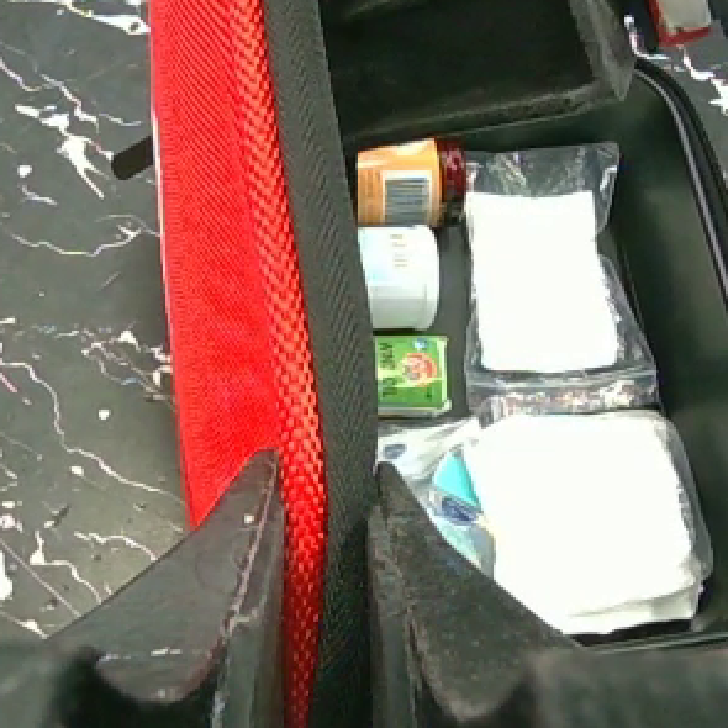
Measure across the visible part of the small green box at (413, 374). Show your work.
Real size ~ 3.4 cm
Edges: (413, 336), (413, 415)
Size in pixels = 415 - 336 = 79 px
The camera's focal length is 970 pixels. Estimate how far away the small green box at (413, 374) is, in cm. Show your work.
Depth = focal length * real size / size in pixels = 970 * 3.4 / 79 = 41.7 cm
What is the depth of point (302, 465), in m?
0.116
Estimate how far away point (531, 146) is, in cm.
46.7
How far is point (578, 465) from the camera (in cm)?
40.6
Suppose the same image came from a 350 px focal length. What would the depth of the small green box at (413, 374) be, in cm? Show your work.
Depth = focal length * real size / size in pixels = 350 * 3.4 / 79 = 15.1 cm
